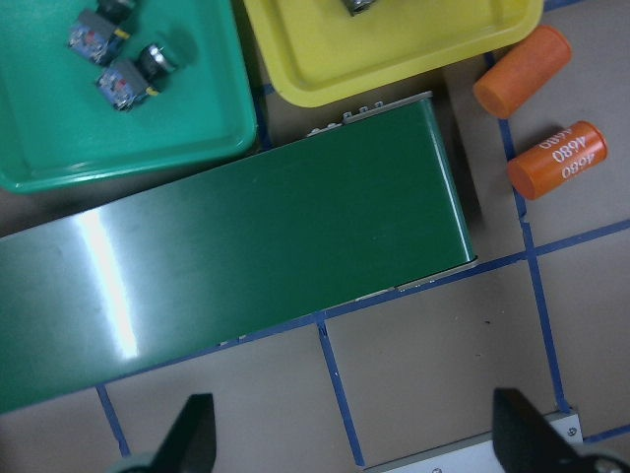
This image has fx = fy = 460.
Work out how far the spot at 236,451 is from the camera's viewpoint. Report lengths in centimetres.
50.9 cm
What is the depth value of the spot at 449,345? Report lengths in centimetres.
50.2 cm
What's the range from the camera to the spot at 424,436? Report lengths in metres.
0.519 m
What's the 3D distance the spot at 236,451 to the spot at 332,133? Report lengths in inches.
14.3 in
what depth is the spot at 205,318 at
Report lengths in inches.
16.0 in
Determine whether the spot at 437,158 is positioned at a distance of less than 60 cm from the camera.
Yep
